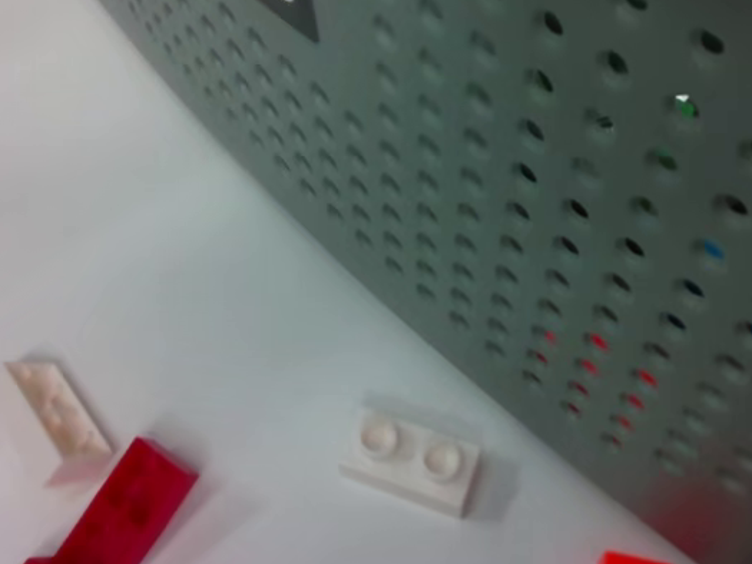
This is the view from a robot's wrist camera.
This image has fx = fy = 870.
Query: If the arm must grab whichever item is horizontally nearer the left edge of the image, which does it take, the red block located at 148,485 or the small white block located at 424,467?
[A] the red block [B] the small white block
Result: [A] the red block
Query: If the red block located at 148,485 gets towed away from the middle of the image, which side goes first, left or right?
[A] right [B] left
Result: [B] left
